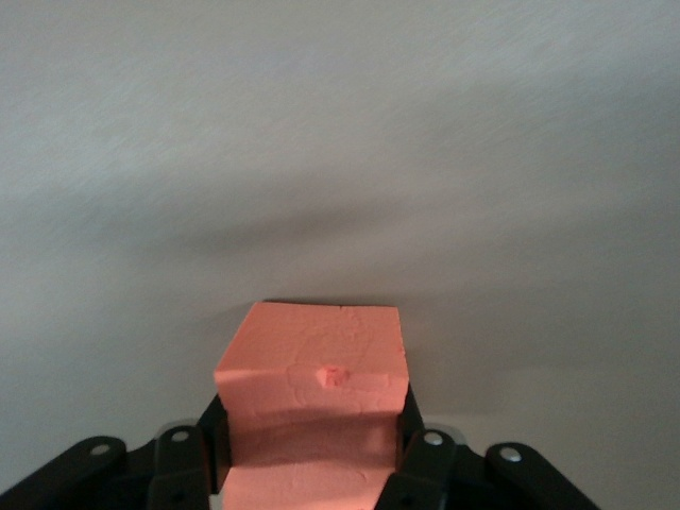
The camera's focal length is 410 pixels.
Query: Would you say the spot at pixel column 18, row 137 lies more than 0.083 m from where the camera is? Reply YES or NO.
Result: YES.
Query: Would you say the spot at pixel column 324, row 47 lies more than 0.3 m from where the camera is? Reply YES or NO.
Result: NO.
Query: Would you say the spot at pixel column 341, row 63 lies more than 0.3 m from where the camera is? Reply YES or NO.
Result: NO.
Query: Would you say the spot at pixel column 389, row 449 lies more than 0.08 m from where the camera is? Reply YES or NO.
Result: YES.
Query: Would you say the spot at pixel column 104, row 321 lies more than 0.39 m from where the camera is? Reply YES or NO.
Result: NO.
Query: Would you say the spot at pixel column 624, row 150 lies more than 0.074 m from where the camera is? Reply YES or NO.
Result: YES.
